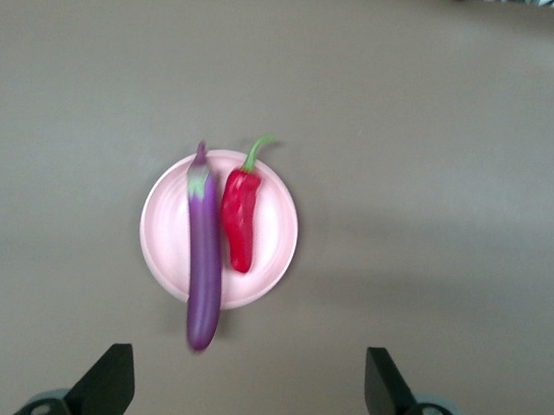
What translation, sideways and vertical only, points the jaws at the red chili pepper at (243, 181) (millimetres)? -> Left 28 millimetres and up 82 millimetres
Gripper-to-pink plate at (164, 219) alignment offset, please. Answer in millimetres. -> Left 135 millimetres and up 34 millimetres
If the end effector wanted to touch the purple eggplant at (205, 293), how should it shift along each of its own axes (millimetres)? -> Left 74 millimetres, down 51 millimetres and forward 303 millimetres
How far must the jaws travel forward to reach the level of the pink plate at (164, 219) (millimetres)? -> 355 millimetres
